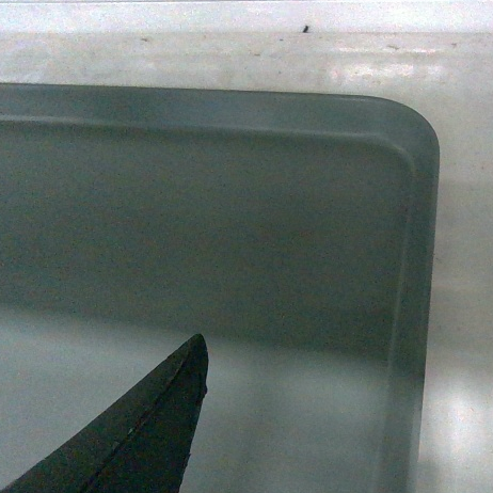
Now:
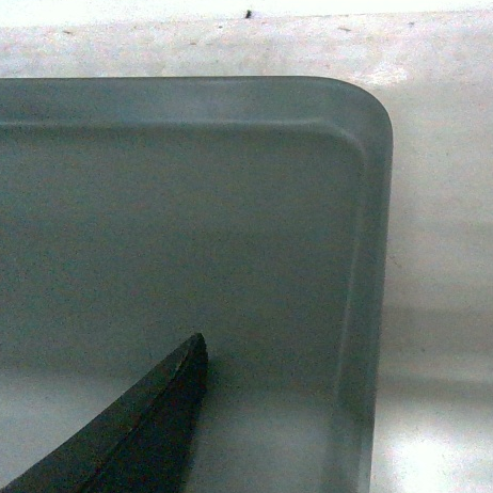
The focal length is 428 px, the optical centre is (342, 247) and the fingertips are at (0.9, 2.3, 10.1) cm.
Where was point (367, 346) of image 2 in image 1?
[415, 325]
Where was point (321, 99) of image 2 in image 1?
[377, 117]
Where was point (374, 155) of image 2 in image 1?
[422, 167]
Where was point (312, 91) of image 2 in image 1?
[369, 109]
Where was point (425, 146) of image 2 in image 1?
[463, 160]
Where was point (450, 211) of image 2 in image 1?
[484, 218]
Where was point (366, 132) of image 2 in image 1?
[416, 147]
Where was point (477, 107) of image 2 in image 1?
out of view
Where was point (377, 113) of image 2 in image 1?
[426, 131]
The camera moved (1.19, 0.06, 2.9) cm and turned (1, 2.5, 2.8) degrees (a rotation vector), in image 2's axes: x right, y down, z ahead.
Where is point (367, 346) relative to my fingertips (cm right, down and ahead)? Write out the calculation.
In image 1: (415, 325)
Lens distortion: small
Corrected for the turn = (415, 325) rotated by (-1, -2.5, -2.8) degrees = (400, 329)
Parallax in x = 400 - 367 = 33 px
Pixels from centre = 400 - 342 = 58 px
Depth = (focal length × move right - pixels from centre × move ahead) / parallax = (428 × 1.19 - 58 × 2.9) / 33 = (509.32 - 168.2) / 33 = 341.12 / 33 = 10.3 cm
Right of the camera = (x - centre x) × depth / focal length = (367 - 342) × 10.3 / 428 = 0.6 cm
Down from the camera = (y - centre y) × depth / focal length = (346 - 247) × 10.3 / 428 = 2.4 cm
Offset = (right, down, depth) - fingertips = (0.6, 2.4, 10.3) - (0.9, 2.3, 10.1) = (-0.3, 0.1, 0.2) cm
Would closing now pinch that exact spot? yes
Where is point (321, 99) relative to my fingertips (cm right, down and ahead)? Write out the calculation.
In image 1: (377, 117)
Lens distortion: small
Corrected for the turn = (377, 117) rotated by (-1, -2.5, -2.8) degrees = (352, 124)
Parallax in x = 352 - 321 = 31 px
Pixels from centre = 352 - 342 = 10 px
Depth = (focal length × move right - pixels from centre × move ahead) / parallax = (428 × 1.19 - 10 × 2.9) / 31 = (509.32 - 29) / 31 = 480.32 / 31 = 15.5 cm
Right of the camera = (x - centre x) × depth / focal length = (321 - 342) × 15.5 / 428 = -0.8 cm
Down from the camera = (y - centre y) × depth / focal length = (99 - 247) × 15.5 / 428 = -5.4 cm
Offset = (right, down, depth) - fingertips = (-0.8, -5.4, 15.5) - (0.9, 2.3, 10.1) = (-1.7, -7.7, 5.4) cm
Would closing now pinch that exact spot? no
